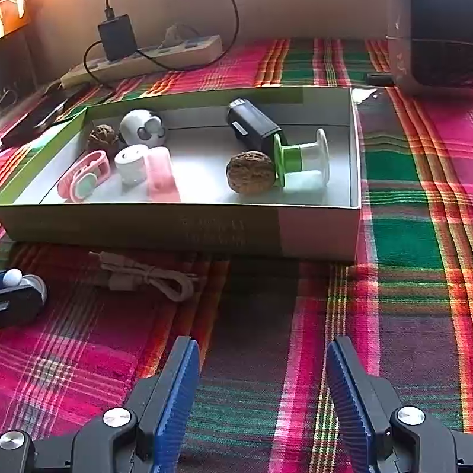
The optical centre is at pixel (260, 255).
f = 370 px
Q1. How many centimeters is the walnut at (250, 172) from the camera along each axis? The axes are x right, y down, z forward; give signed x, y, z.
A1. (-0.5, -4.9, 21.1)

